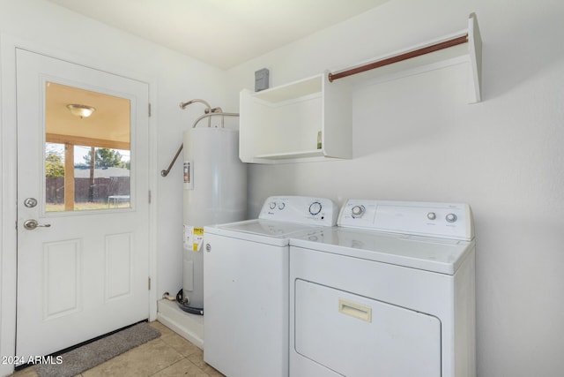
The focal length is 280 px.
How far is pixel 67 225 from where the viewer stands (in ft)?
6.33

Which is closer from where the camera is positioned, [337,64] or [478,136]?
[478,136]

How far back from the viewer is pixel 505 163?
141 centimetres

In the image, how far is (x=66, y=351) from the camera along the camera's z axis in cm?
191

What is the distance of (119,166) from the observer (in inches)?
86.0

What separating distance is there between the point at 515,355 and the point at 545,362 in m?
0.11

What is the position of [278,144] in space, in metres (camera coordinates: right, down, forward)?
(-0.03, -0.38, 2.40)

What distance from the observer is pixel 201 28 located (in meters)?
2.12

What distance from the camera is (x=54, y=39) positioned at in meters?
1.87

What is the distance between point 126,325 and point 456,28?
302 cm

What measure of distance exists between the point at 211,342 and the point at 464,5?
2.44 m

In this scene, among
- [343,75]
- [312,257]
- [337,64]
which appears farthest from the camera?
[337,64]

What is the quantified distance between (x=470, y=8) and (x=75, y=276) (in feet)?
9.70

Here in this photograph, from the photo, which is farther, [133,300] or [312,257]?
[133,300]

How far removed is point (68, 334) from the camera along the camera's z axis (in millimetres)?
1927

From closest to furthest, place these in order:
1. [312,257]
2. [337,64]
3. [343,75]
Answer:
[312,257] → [343,75] → [337,64]

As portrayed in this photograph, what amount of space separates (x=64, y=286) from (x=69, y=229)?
382 mm

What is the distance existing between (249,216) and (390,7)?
1.92m

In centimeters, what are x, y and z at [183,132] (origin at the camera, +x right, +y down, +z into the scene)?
(-86, -48, 244)

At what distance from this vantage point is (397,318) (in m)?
1.06

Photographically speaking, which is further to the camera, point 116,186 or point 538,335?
point 116,186

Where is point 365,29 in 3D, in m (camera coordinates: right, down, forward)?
(0.57, -1.08, 1.92)

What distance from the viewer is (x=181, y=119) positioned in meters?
2.56
